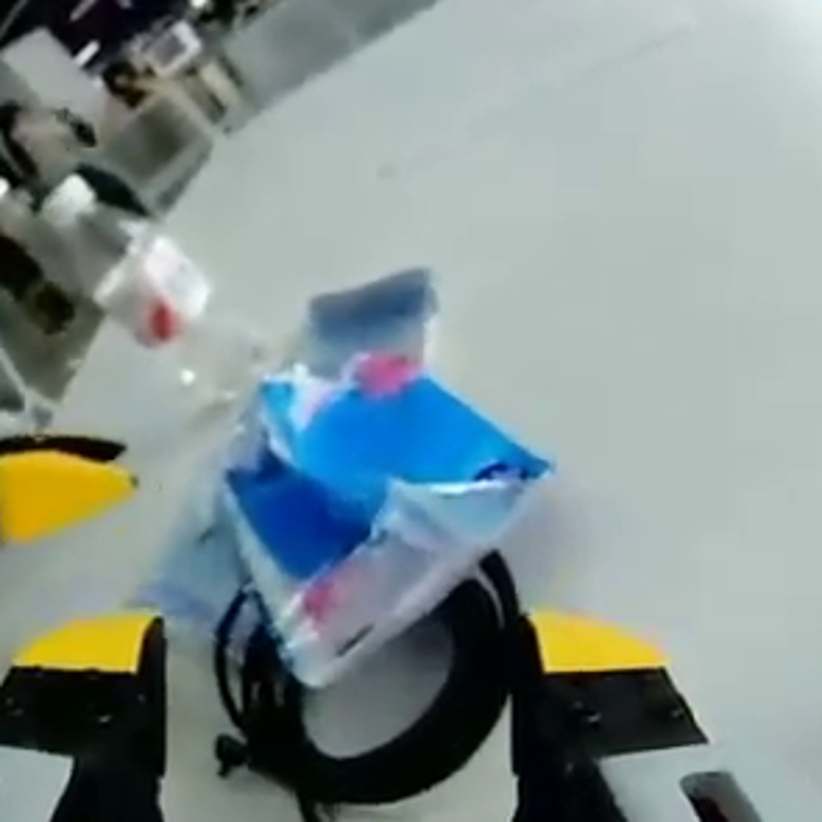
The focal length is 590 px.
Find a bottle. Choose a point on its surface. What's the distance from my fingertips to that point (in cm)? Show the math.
Where the fingertips would meet: pixel (376, 590), depth ≈ 12.8 cm
Bottle: pixel (135, 271), depth ≈ 32.7 cm
Ahead = object depth − fingertip depth = 32.7 − 12.8 = 19.9 cm
Right of the fingertips ≈ -12.2 cm
Down from the fingertips ≈ -10.1 cm
Straight-line distance = √(ahead² + right² + down²) = √(19.9² + (-12.2)² + (-10.1)²) = 25.4 cm
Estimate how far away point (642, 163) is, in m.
0.284
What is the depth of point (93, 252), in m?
0.324
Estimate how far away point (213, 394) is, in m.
0.396
